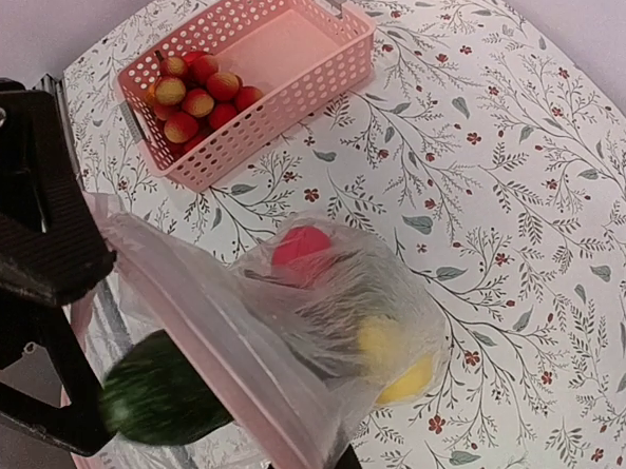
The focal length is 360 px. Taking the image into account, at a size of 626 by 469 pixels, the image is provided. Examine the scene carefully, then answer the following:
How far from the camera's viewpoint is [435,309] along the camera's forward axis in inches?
13.34

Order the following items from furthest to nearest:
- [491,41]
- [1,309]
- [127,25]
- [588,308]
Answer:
1. [127,25]
2. [491,41]
3. [588,308]
4. [1,309]

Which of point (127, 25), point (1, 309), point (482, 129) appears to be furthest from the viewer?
point (127, 25)

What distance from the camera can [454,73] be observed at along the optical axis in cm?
40.6

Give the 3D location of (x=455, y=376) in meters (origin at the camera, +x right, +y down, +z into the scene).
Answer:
(0.142, 0.142, 0.320)

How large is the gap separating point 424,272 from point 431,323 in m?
0.05

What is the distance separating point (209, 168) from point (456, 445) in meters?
0.40

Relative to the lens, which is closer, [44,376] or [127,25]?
[44,376]

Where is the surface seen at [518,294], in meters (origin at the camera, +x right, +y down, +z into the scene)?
(0.213, 0.063, 0.328)

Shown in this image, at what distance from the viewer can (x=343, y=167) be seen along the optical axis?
1.307 ft

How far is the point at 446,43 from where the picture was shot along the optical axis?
0.42 meters

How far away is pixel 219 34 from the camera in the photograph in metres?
0.45

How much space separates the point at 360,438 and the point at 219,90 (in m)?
0.41

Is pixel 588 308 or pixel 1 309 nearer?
pixel 1 309

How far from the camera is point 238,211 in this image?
40.7 cm

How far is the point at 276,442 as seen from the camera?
6.9 cm

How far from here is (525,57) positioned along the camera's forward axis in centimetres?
39.5

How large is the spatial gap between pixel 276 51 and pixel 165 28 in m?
0.25

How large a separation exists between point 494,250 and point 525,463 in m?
0.23

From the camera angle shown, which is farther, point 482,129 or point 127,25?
point 127,25

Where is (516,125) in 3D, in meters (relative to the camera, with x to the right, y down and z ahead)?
(0.246, -0.130, 0.373)

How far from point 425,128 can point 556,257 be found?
0.688 feet

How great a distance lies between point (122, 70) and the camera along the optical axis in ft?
1.33
